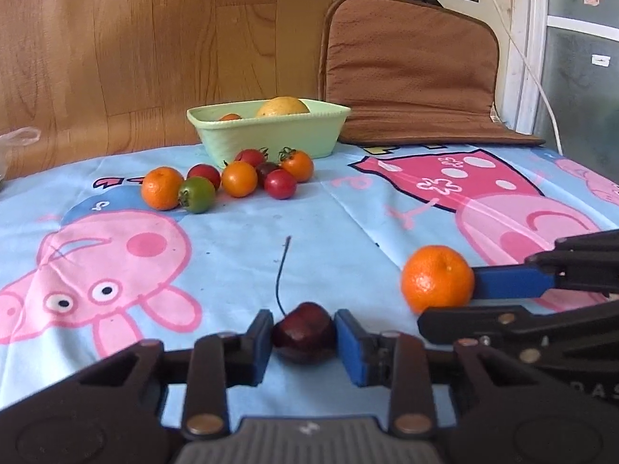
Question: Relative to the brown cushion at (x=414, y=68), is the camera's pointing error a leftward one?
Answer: yes

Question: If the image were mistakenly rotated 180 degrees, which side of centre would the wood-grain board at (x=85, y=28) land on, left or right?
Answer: right

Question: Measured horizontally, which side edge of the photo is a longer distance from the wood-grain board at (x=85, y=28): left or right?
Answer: right

